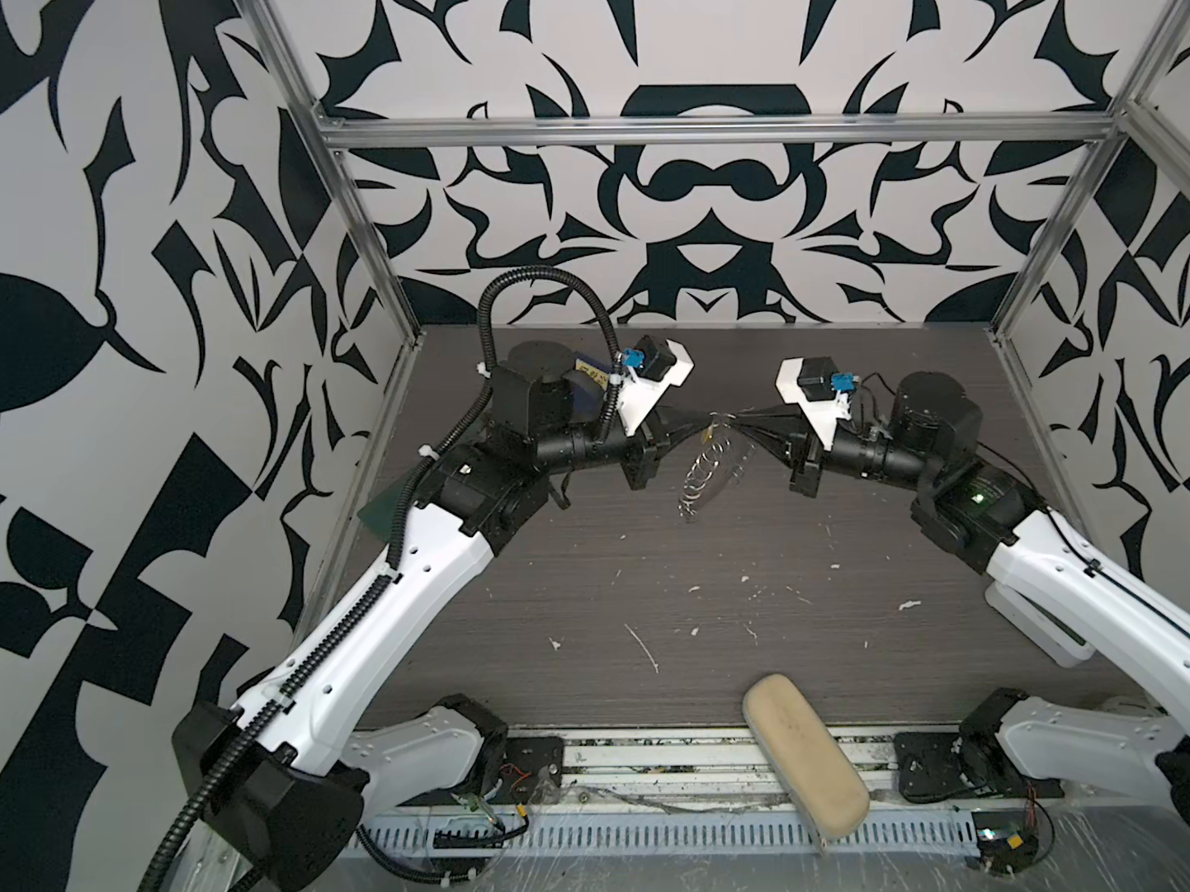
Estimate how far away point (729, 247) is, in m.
1.14
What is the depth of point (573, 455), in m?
0.57
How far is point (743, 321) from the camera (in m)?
1.27
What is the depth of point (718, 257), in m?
1.16
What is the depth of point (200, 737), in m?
0.38
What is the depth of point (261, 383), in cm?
84.9
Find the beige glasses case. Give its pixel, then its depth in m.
(833, 796), 0.702 m
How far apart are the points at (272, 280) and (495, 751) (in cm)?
68.2
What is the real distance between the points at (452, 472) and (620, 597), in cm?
46.7
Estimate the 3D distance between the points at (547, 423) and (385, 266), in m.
0.77
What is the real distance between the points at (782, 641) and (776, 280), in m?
0.65
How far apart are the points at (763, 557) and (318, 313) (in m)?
0.79
